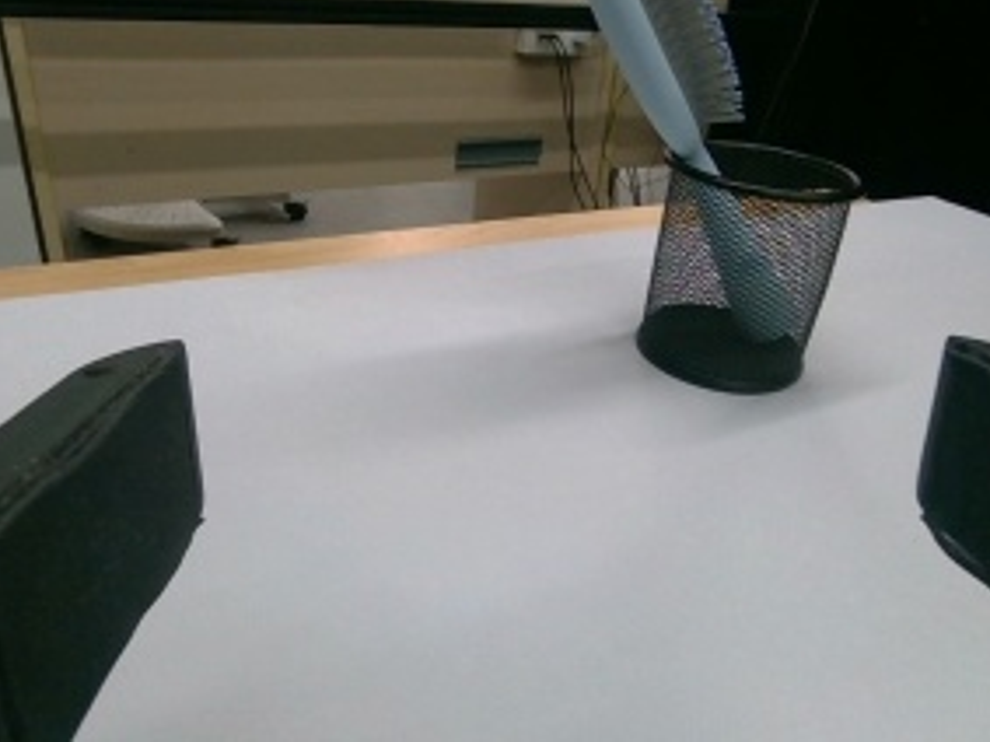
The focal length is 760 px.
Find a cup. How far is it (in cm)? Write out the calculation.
Pixel: (757, 218)
Edges: (656, 248), (827, 286)
Apparent span = sqrt((827 - 656)^2 + (286 - 248)^2) = 175 px
True span: about 7.8 cm
Depth = focal length * true span / apparent span = 760 * 7.8 / 175 = 33.9 cm
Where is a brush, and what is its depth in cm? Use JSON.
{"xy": [652, 8], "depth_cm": 29.8}
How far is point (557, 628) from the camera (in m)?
0.23
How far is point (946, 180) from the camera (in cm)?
144.7
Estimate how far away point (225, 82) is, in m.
1.37
